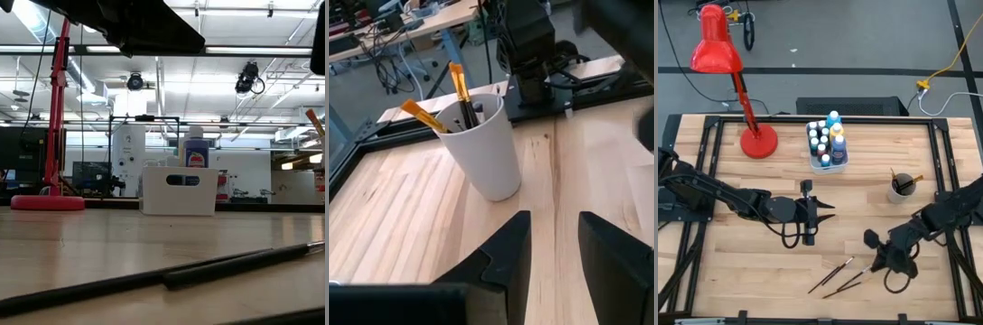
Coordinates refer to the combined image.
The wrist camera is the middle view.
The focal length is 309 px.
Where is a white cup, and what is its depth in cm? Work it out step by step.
Location: (485, 143)
Opposite edges: (453, 158), (513, 140)
Apparent size = sqrt((513 - 453)^2 + (158 - 140)^2) = 63 px
True size ≈ 7.2 cm
Distance = focal length * true size / apparent size = 309 * 7.2 / 63 = 35.3 cm
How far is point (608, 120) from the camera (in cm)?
47.8
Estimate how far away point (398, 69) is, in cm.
342.6
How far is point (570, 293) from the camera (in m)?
0.289
